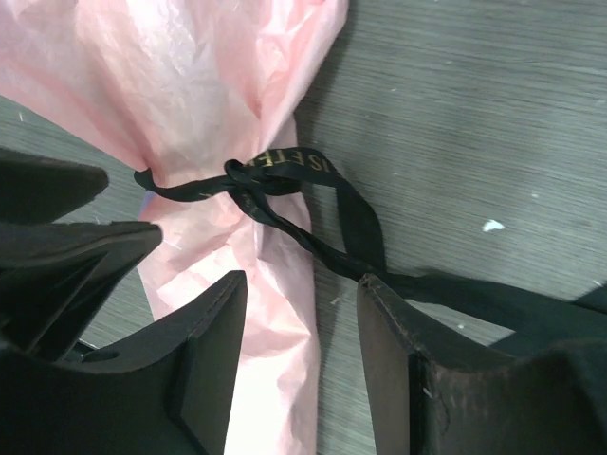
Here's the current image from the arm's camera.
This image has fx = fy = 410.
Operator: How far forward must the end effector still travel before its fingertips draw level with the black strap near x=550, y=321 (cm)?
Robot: About 2.6 centimeters, forward only.
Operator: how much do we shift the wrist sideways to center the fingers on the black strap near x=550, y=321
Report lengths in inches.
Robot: Probably 5.5 inches to the right.
